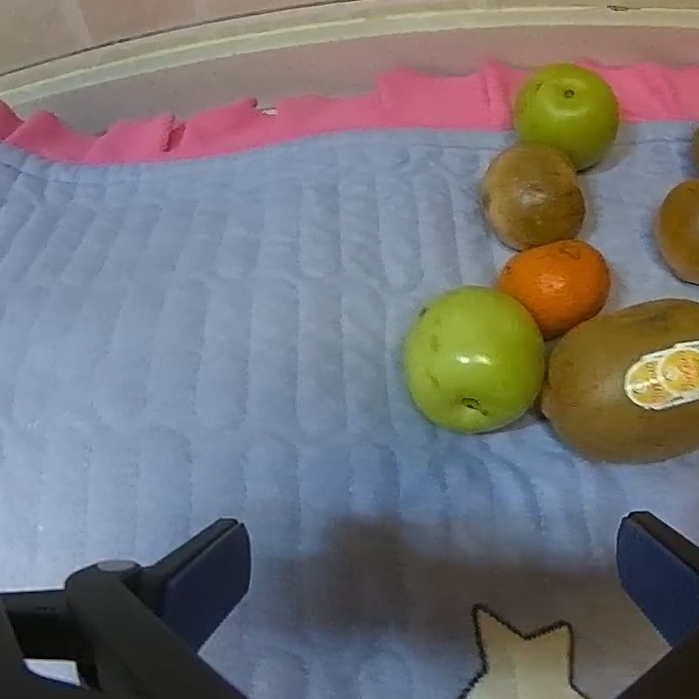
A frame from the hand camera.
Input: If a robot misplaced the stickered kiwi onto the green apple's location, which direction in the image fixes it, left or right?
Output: right
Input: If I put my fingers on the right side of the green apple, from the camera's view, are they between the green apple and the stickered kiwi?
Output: yes
